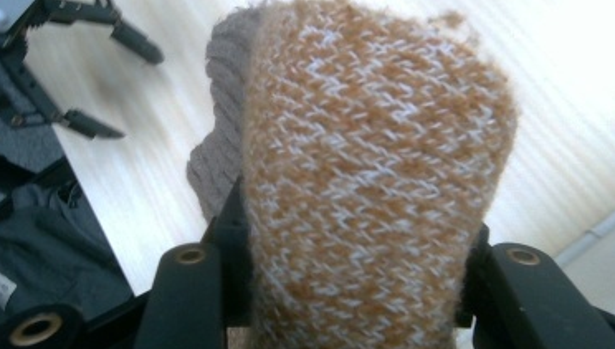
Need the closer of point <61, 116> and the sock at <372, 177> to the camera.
I'd say the sock at <372, 177>.
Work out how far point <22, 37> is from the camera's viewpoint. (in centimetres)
Maybe 22.5 cm.
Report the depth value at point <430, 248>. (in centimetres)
6.7 cm from the camera.
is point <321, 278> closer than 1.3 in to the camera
No.
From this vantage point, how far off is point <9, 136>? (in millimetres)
Somewhere near 1030 mm.
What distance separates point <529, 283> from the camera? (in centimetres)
6.6 cm or so.
